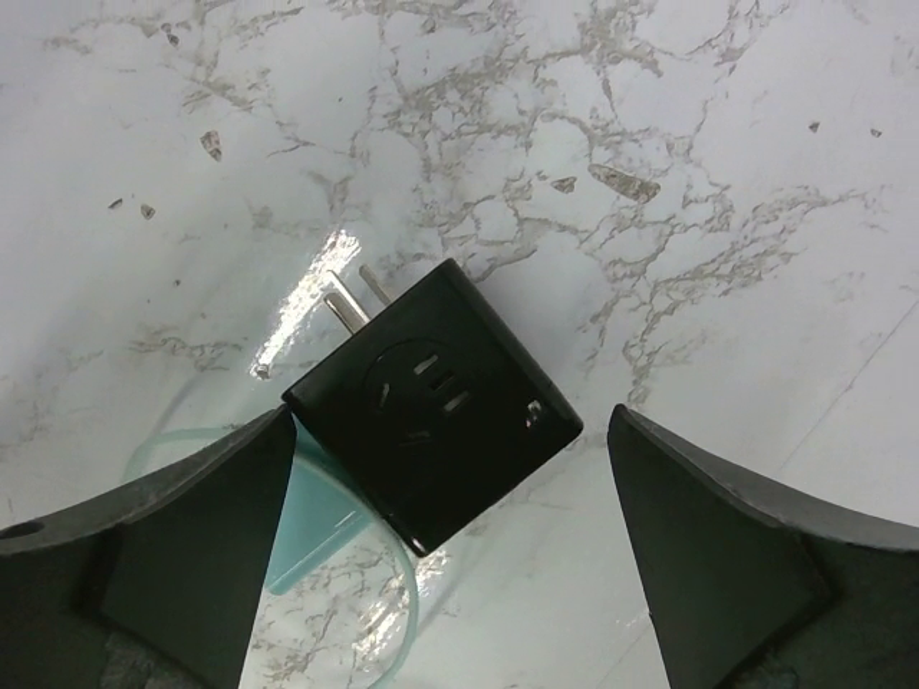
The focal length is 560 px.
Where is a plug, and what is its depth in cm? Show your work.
Pixel: (432, 405)
Edges: (333, 455), (501, 320)
Size in pixels = sqrt((501 - 333)^2 + (455 - 320)^2) = 216 px
Physical size ≈ 5.6 cm
Distance from the camera = focal length * physical size / size in pixels = 560 * 5.6 / 216 = 14.5 cm
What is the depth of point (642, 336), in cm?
20.5
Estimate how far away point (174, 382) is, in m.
0.205
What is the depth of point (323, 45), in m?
0.198
